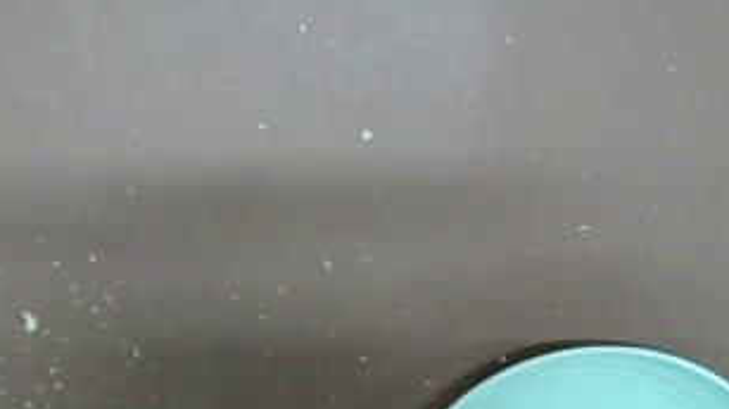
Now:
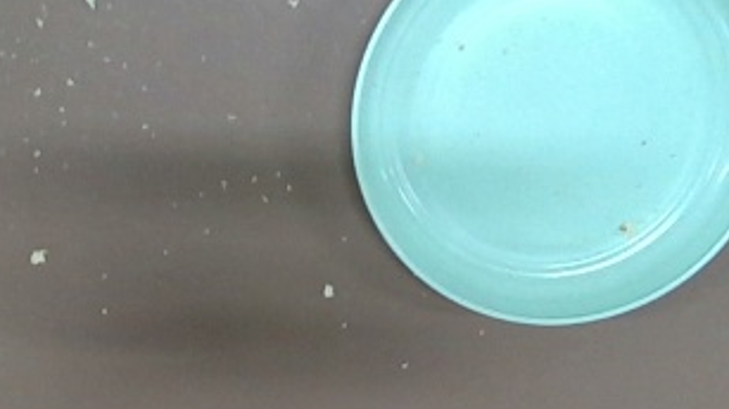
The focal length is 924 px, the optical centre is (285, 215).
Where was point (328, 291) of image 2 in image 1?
out of view
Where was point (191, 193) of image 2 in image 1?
out of view
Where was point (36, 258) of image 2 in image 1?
out of view
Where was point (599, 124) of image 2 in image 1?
out of view
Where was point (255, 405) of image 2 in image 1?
out of view
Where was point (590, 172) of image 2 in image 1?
out of view
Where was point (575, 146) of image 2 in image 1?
out of view
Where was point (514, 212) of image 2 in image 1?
out of view
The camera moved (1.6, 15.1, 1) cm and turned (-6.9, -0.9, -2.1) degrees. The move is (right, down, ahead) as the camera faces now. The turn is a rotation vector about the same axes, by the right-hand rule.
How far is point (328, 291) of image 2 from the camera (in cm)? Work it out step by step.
Match in image 1: out of view, so can't triangulate
Depth ≈ 48.0 cm
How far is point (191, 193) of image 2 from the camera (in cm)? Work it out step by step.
Match in image 1: out of view, so can't triangulate
Depth ≈ 46.9 cm
